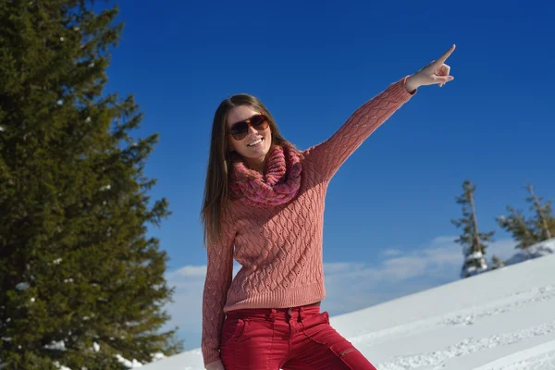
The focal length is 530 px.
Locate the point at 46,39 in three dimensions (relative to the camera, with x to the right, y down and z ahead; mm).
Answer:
(-5528, -3490, 12617)

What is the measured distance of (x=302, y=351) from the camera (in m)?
2.16

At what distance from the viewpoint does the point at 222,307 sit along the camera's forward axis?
236 centimetres

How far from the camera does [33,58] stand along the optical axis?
11.4m

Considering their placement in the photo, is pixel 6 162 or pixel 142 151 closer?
pixel 6 162

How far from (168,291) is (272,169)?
11.0 m

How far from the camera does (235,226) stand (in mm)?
2316

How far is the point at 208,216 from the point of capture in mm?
2389

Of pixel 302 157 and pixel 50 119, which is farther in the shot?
pixel 50 119

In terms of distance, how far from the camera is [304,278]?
2.22m

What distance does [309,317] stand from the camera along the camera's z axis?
2.18m

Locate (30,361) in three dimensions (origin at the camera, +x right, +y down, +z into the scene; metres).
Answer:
(-4.81, 3.42, 10.23)

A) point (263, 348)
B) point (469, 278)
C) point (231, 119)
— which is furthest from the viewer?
point (469, 278)

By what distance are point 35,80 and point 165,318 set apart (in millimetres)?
6376

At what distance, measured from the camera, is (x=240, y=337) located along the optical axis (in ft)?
6.99

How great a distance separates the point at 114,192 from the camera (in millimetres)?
12133

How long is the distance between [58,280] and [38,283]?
39 cm

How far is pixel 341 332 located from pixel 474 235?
858 inches

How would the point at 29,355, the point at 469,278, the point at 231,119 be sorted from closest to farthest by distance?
the point at 231,119 < the point at 29,355 < the point at 469,278

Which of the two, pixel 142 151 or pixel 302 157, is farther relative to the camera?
pixel 142 151

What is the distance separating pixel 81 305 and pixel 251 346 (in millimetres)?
9534

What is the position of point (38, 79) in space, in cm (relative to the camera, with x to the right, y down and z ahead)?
(-514, -228, 1133)

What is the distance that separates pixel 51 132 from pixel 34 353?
4509 mm
